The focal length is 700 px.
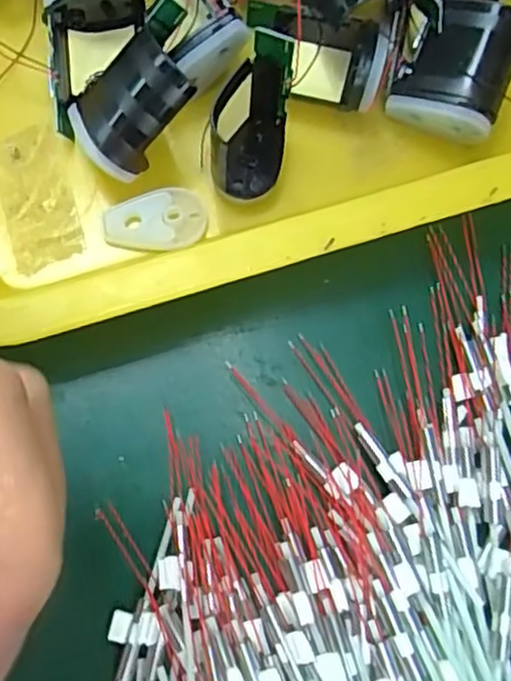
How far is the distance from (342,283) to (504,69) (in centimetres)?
8.9

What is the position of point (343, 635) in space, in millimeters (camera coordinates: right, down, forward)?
(24, 82, 201)

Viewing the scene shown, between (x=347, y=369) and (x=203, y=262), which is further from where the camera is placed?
(x=347, y=369)

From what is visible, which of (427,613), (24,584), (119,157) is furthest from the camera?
(119,157)

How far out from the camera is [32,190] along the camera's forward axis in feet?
0.785

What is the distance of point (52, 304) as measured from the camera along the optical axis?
8.04 inches

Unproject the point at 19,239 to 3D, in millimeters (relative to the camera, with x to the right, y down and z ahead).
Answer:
(-81, -35, 236)

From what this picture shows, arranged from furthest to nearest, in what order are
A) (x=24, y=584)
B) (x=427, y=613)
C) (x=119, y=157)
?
1. (x=119, y=157)
2. (x=427, y=613)
3. (x=24, y=584)

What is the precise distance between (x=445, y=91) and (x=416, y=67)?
1.4 cm

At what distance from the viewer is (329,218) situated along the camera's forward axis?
21.2 centimetres

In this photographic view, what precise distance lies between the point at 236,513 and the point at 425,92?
0.497ft

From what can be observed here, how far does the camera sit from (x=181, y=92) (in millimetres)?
215

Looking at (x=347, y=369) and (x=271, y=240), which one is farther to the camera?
(x=347, y=369)

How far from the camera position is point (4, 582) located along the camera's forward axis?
106 mm

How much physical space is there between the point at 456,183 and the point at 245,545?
129 mm

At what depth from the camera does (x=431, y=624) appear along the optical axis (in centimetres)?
20.4

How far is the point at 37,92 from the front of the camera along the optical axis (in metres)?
0.244

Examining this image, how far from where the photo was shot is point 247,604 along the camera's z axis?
0.703 ft

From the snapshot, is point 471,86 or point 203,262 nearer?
point 203,262

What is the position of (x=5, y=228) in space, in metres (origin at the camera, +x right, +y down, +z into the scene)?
(-0.087, -0.039, 0.237)

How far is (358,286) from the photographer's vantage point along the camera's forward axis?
0.241 meters

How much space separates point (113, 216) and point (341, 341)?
8.9 centimetres

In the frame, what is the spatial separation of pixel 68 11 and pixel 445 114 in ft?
0.441
